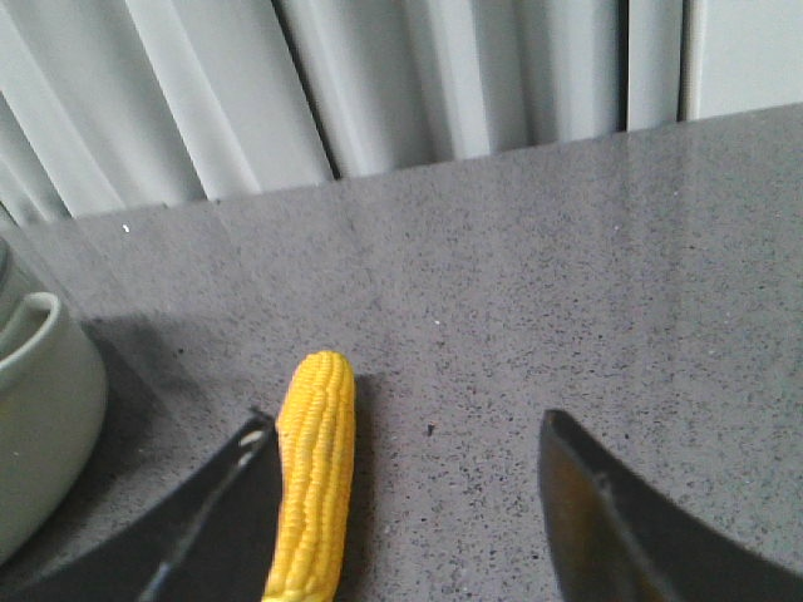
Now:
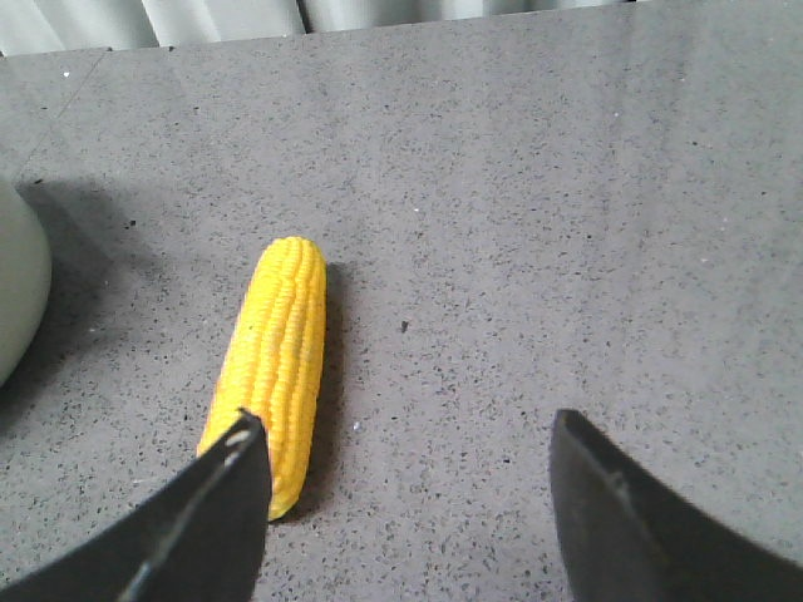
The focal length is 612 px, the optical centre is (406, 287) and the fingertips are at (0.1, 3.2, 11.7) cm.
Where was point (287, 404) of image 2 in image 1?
[320, 506]
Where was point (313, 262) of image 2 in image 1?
[342, 373]
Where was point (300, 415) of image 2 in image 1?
[332, 516]
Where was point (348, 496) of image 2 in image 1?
[381, 599]
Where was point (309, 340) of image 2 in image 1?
[340, 444]
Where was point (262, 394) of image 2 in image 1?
[297, 496]
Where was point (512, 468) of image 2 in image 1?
[541, 564]
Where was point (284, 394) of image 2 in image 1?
[316, 496]
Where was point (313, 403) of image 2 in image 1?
[344, 506]
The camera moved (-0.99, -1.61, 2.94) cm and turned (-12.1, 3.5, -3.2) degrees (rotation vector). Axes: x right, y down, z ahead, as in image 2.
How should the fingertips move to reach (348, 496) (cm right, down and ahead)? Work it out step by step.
Match in image 1: (381, 599)
Lens distortion: small
Corrected for the turn = (381, 599) rotated by (12.1, -3.5, 3.2) degrees = (334, 448)
Disparity in y = 448 - 496 = -48 px
Pixels from centre = 448 - 287 = 161 px
Depth = (focal length * move down - pixels from centre * move ahead) / disparity = (612 * (-1.61) - 161 * 2.94) / (-48) = (-985.32 - 473.34) / (-48) = -1458.66 / (-48) = 30.4 cm
Right of the camera = (x - centre x) * depth / focal length = (348 - 406) * 30.4 / 612 = -2.9 cm
Down from the camera = (y - centre y) * depth / focal length = (496 - 287) * 30.4 / 612 = 10.4 cm
Offset = (right, down, depth) - fingertips = (-2.9, 10.4, 30.4) - (0.1, 3.2, 11.7) = (-3.0, 7.2, 18.7) cm
Between the fingers? no
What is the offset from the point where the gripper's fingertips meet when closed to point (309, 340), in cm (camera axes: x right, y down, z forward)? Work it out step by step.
Match in image 1: (340, 444)
Lens distortion: small
Corrected for the turn = (340, 444) rotated by (12.1, -3.5, 3.2) degrees = (299, 307)
Disparity in y = 307 - 340 = -33 px
Pixels from centre = 307 - 287 = 20 px
Depth = (focal length * move down - pixels from centre * move ahead) / disparity = (612 * (-1.61) - 20 * 2.94) / (-33) = (-985.32 - 58.8) / (-33) = -1044.12 / (-33) = 31.6 cm
Right of the camera = (x - centre x) * depth / focal length = (309 - 406) * 31.6 / 612 = -5.0 cm
Down from the camera = (y - centre y) * depth / focal length = (340 - 287) * 31.6 / 612 = 2.7 cm
Offset = (right, down, depth) - fingertips = (-5.0, 2.7, 31.6) - (0.1, 3.2, 11.7) = (-5.1, -0.5, 19.9) cm
Between the fingers? no
